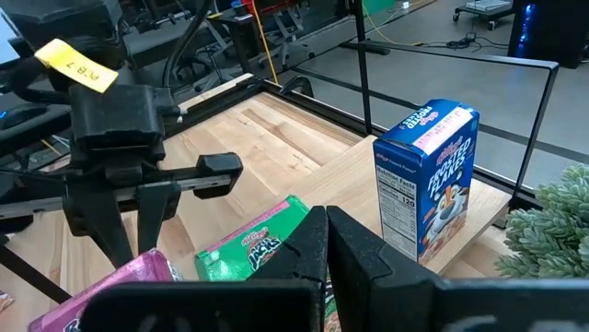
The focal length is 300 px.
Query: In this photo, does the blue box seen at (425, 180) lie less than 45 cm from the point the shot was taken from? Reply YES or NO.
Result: YES
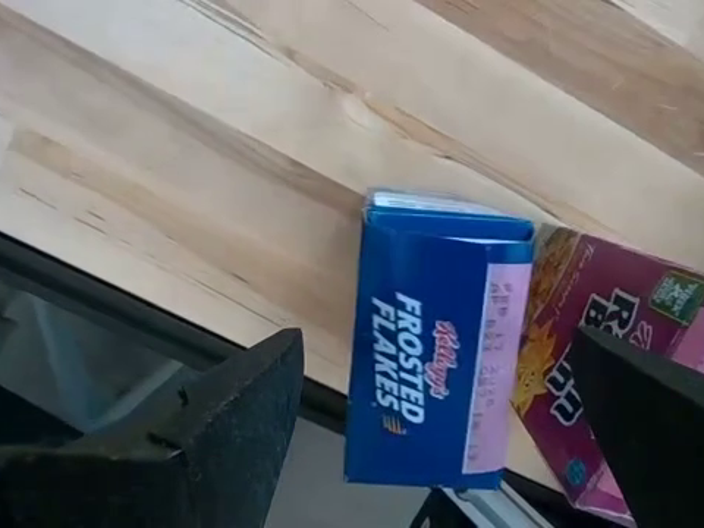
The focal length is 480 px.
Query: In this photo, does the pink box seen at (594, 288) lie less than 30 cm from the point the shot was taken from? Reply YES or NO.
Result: YES
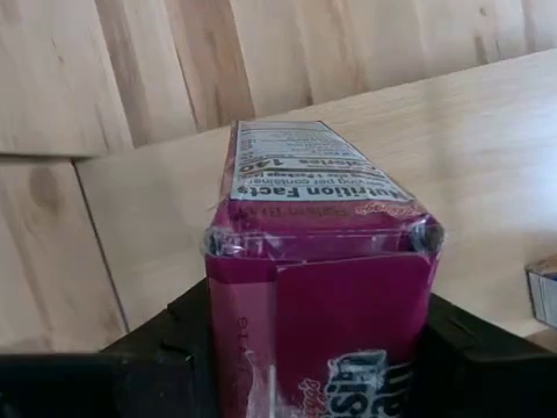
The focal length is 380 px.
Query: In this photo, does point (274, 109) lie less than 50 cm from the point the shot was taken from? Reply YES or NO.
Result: YES
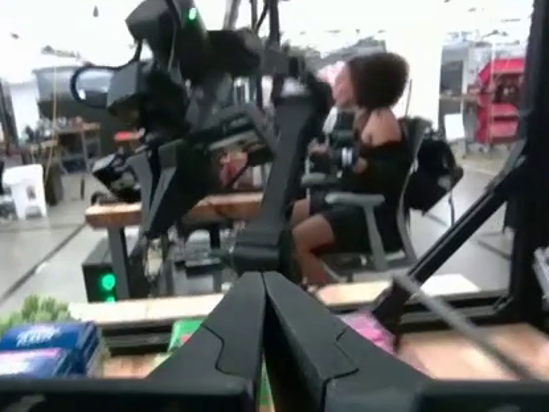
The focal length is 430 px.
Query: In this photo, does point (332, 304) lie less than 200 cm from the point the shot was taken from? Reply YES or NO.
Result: YES
